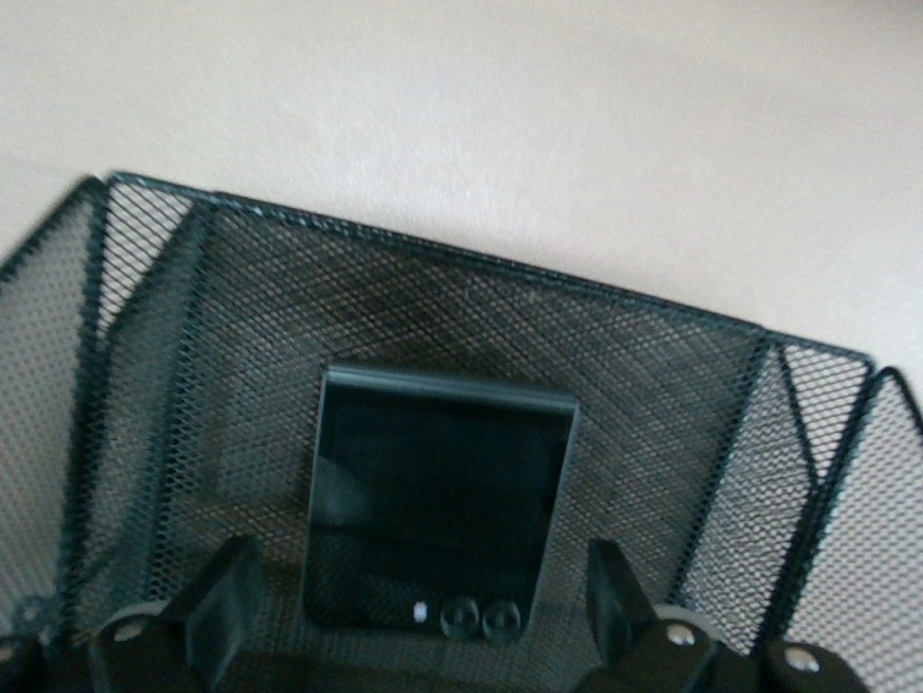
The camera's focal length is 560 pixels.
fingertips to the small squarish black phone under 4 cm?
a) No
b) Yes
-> b
